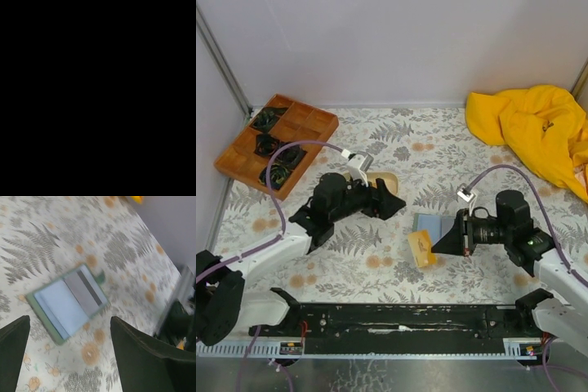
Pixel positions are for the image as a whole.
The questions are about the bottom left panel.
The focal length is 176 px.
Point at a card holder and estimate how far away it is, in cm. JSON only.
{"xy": [68, 304], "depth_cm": 32.6}
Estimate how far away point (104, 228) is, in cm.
47.5
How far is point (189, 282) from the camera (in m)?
0.640
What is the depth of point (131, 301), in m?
0.438
